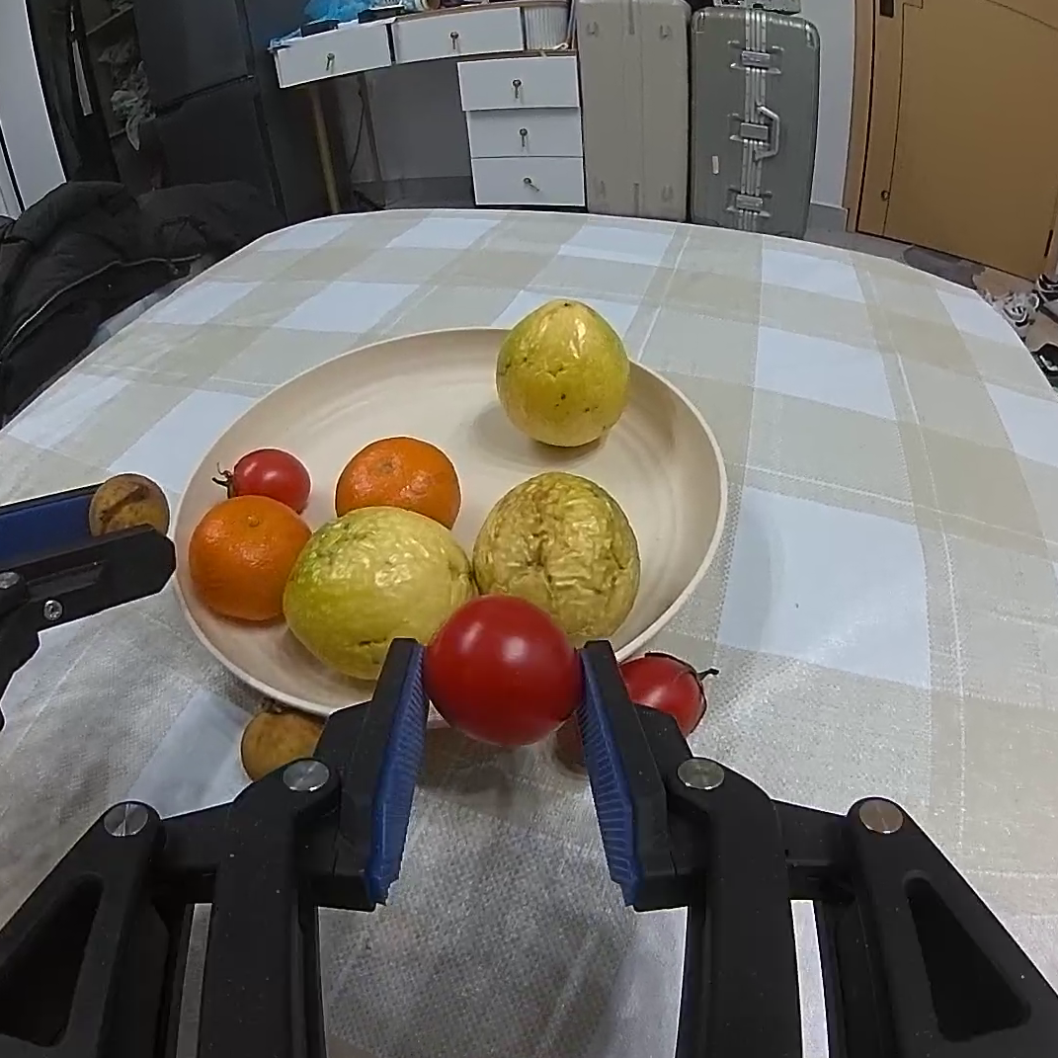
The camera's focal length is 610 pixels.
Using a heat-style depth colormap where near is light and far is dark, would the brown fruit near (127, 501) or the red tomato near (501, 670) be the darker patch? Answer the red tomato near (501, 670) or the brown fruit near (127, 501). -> the brown fruit
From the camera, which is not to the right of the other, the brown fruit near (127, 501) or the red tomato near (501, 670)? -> the brown fruit
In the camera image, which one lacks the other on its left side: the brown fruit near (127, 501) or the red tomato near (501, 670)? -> the brown fruit
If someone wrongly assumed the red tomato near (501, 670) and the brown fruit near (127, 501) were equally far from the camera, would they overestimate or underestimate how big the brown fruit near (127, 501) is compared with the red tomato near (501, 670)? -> underestimate
